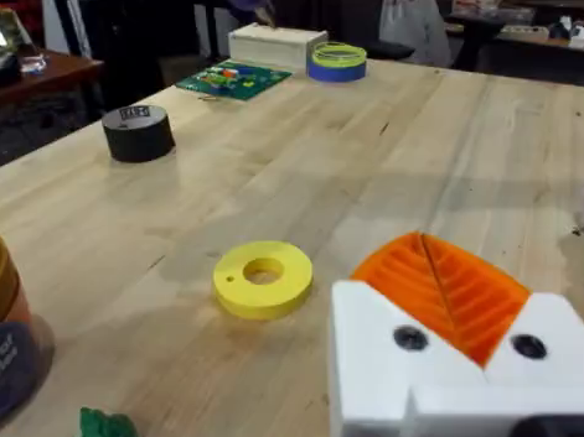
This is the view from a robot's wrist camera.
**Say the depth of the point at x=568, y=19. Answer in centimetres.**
The point at x=568, y=19 sits about 168.1 centimetres away.

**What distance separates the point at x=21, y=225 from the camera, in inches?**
It's about 20.0 inches away.

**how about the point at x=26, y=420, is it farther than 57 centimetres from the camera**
no

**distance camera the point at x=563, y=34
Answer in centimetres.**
Somewhere near 168.0 centimetres.

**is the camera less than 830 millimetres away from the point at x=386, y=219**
yes

